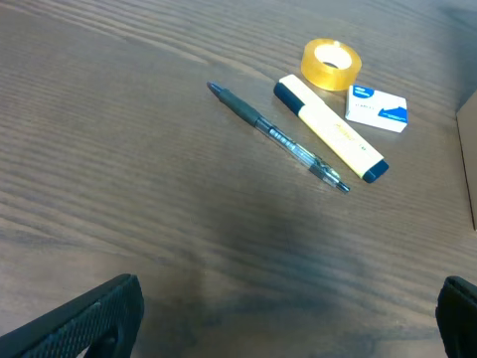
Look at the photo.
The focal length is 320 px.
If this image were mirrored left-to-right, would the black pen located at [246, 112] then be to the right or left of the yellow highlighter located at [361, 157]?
right
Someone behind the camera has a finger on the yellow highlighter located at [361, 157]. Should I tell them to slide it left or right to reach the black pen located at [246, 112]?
left
